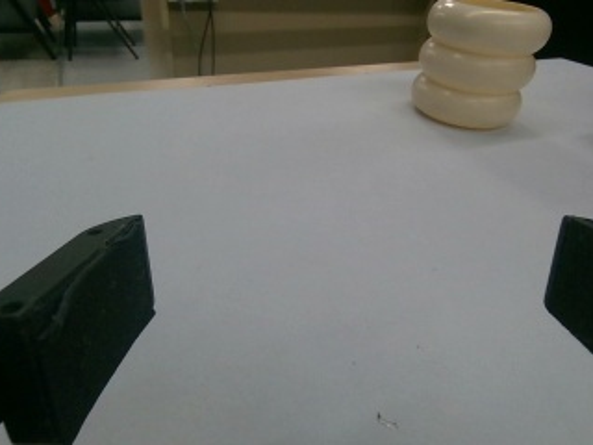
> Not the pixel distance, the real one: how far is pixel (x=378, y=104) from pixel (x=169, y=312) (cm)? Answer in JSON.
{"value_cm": 31.1}
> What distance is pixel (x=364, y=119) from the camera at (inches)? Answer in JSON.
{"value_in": 14.6}
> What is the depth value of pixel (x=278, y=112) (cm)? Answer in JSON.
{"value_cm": 37.6}
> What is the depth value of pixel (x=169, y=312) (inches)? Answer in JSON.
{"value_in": 6.9}
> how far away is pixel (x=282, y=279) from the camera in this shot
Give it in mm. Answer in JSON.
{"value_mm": 196}
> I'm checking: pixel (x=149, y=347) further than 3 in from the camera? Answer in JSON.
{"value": true}
